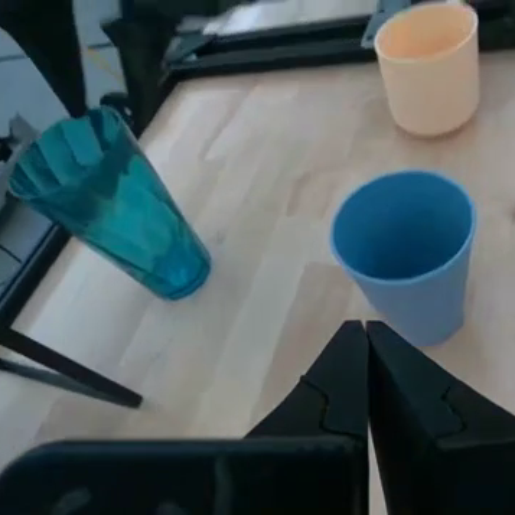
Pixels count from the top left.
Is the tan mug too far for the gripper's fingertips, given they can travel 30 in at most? No
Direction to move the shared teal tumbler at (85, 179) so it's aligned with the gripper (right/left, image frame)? Right
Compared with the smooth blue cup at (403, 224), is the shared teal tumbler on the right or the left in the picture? Left
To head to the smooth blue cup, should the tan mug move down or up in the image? Down
